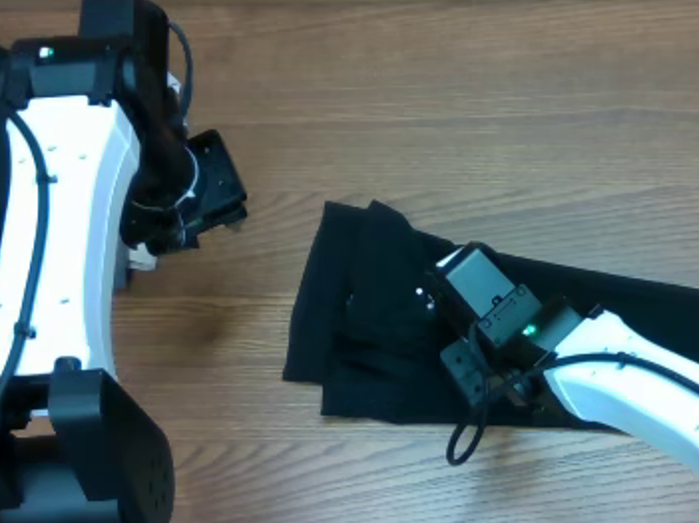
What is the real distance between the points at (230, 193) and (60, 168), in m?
0.209
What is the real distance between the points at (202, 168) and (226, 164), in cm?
1.9
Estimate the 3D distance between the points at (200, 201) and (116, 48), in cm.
18.0
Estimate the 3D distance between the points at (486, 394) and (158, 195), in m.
0.325
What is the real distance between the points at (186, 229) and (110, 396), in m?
0.292
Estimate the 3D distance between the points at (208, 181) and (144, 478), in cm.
29.9
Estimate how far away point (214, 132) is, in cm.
73.2
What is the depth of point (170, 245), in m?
0.732
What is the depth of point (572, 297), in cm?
65.3
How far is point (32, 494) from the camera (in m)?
0.485
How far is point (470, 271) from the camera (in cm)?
68.9
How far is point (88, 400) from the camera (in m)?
0.443
